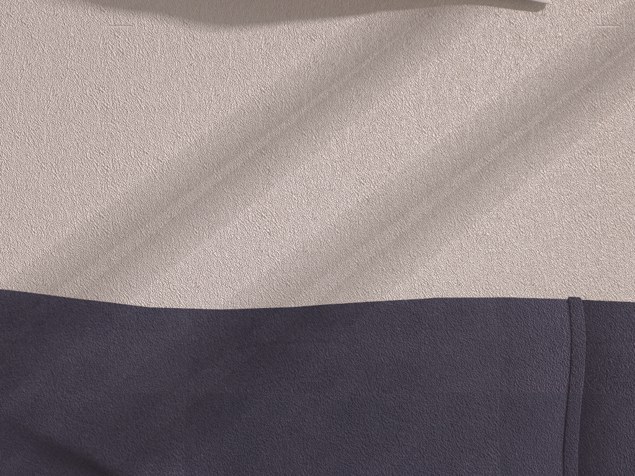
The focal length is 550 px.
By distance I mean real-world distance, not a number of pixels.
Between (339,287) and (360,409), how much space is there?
7.7 inches

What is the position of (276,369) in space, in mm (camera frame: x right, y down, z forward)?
(-65, 212, 883)

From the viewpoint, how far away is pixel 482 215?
902 millimetres

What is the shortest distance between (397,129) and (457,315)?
0.32 m

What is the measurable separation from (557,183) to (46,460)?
36.9 inches

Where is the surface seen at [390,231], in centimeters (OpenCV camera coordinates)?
(12, -1, 90)

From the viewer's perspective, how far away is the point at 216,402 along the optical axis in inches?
34.5

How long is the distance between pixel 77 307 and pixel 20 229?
159mm

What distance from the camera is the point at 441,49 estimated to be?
902 mm

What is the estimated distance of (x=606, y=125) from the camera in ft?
2.96

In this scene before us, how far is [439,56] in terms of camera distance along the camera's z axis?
2.96 feet

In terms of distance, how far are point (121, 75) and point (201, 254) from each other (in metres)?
0.32

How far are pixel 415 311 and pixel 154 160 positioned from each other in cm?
49

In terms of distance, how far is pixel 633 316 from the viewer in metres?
0.89

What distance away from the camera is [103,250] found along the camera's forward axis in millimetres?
902

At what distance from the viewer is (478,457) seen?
0.87 m

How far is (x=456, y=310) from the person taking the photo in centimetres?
89

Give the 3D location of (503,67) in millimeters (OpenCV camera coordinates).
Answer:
(306, -280, 902)
